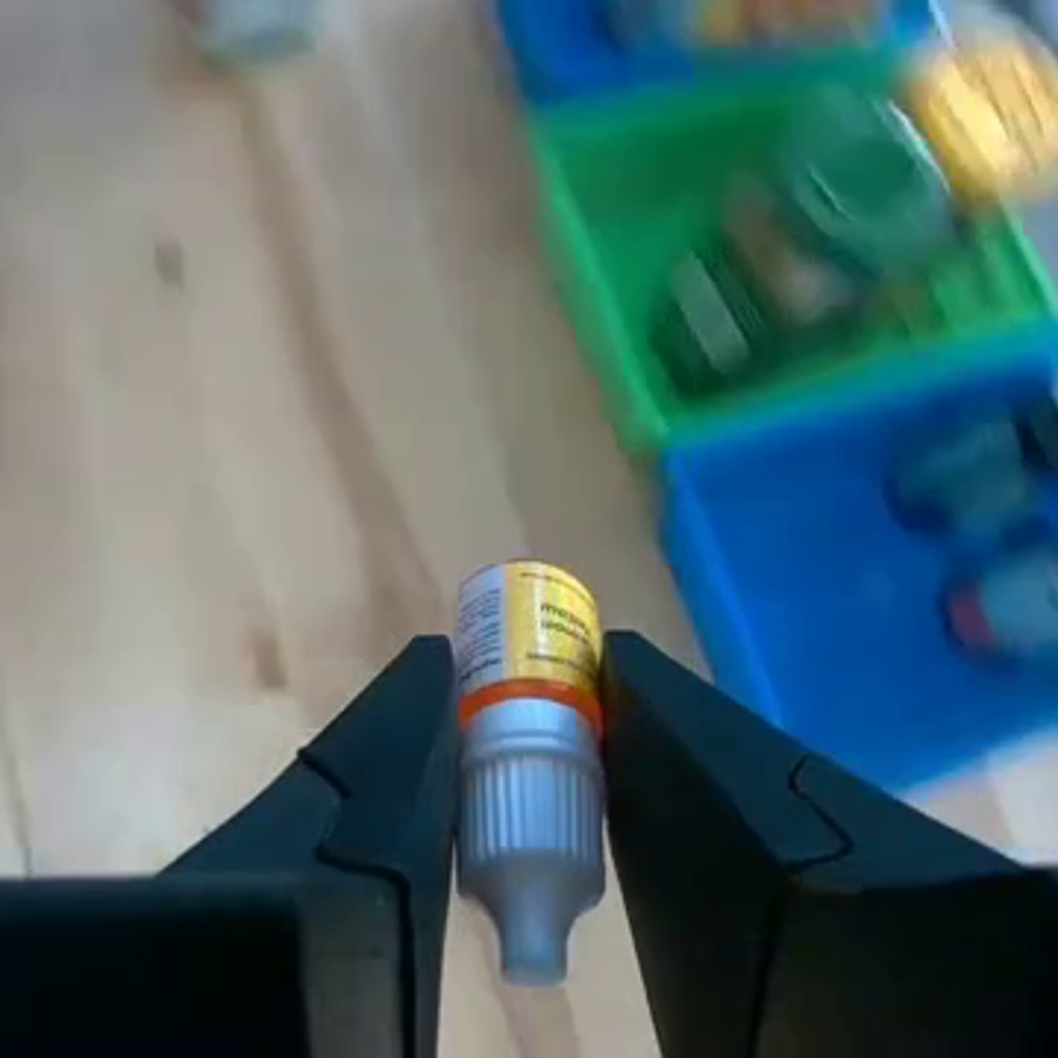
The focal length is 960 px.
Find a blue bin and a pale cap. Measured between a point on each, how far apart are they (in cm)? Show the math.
Blue bin: pixel (930, 574), depth ≈ 34.0 cm
Pale cap: pixel (530, 771), depth ≈ 8.8 cm
Gap in the image plane ≈ 16.3 cm
Depth gap = 34.0 − 8.8 = 25.2 cm
Straight-line distance = √(gap in the image plane² + depth gap²) = √(16.3² + 25.2²) = 30.0 cm
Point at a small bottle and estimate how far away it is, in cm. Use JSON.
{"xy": [527, 636], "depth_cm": 9.9}
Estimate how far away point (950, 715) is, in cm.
31.2
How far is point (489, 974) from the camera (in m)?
0.289
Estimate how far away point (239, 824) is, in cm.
6.6
